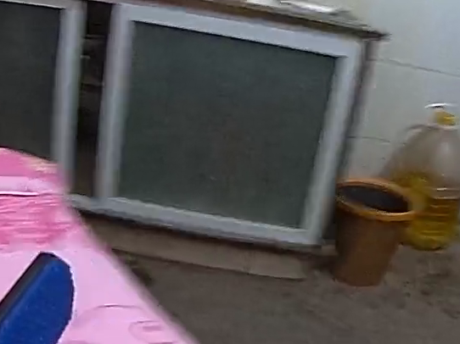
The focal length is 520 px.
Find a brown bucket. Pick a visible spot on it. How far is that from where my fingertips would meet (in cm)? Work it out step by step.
Where the fingertips would meet: pixel (280, 244), depth ≈ 13.1 cm
Brown bucket: pixel (358, 252), depth ≈ 146.8 cm
Forward = object depth − fingertip depth = 146.8 − 13.1 = 133.7 cm
Right of the fingertips ≈ 22.5 cm
Down from the fingertips ≈ 38.4 cm
Straight-line distance = √(forward² + right² + down²) = √(133.7² + 22.5² + 38.4²) = 140.9 cm
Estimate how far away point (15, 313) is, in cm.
8.5
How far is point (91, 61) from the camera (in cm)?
132.2
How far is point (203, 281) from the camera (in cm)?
137.9
